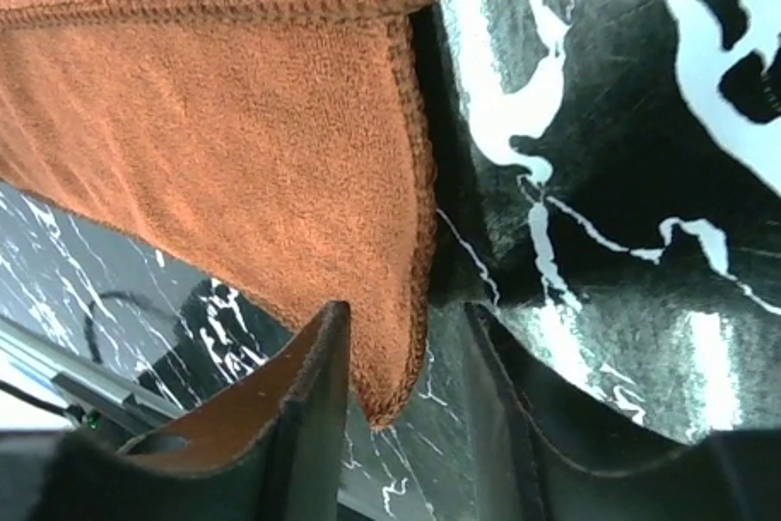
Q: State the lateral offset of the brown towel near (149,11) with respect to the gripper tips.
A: Left 57 millimetres.
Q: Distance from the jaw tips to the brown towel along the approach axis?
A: Approximately 53 millimetres.
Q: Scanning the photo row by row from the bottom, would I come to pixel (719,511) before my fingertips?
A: Yes.
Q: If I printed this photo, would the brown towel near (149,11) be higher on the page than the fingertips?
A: Yes.
